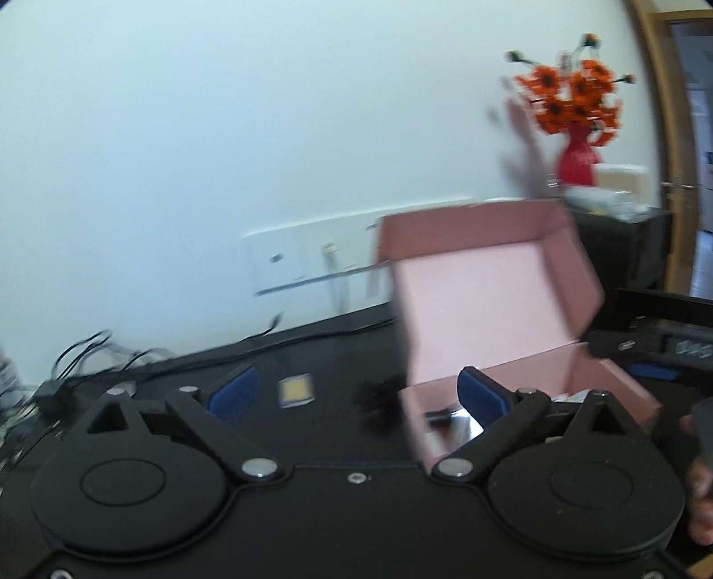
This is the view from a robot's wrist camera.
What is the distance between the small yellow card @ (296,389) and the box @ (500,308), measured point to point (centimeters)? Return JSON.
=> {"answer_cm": 23.2}
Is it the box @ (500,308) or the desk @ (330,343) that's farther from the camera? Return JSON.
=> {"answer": "desk"}
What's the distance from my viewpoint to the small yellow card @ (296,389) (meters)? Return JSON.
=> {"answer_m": 0.360}
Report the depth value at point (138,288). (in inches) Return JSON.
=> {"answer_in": 17.6}
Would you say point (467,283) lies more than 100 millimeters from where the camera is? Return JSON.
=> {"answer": true}
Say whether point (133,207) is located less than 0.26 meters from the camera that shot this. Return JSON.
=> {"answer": false}
